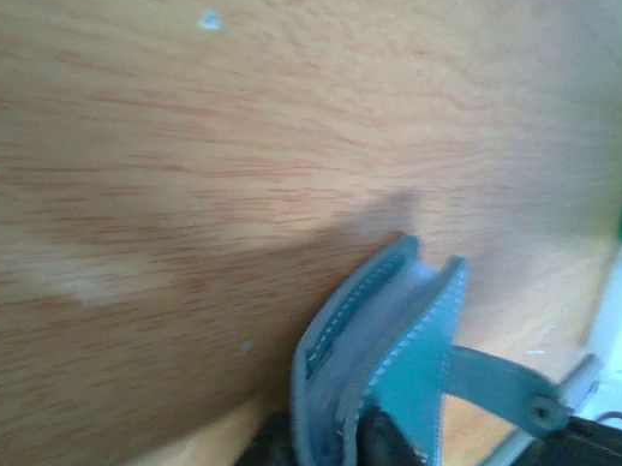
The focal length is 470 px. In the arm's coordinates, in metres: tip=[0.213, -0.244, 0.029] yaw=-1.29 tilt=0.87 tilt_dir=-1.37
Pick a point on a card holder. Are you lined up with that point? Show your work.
Card holder: pixel (366, 346)
Spot straight below the gripper: (259, 387)
Error right in the image ≈ 0.019 m
Error up in the image ≈ 0.008 m
Image right, in the arm's axes = (cos(yaw), sin(yaw)) = (cos(-1.29), sin(-1.29)) = (0.277, -0.961)
Image up, in the arm's axes = (-sin(yaw), cos(yaw)) = (0.961, 0.277)
Move = error right * image right + error up * image up = 0.019 * (0.277, -0.961) + 0.008 * (0.961, 0.277) = (0.013, -0.016) m
New position = tip + move = (0.213, -0.244) + (0.013, -0.016) = (0.226, -0.260) m
Distance to move = sqrt(0.013^2 + (-0.016)^2) = 0.021 m
Lined up (within 0.02 m)? 0.021 >= 0.02, so no
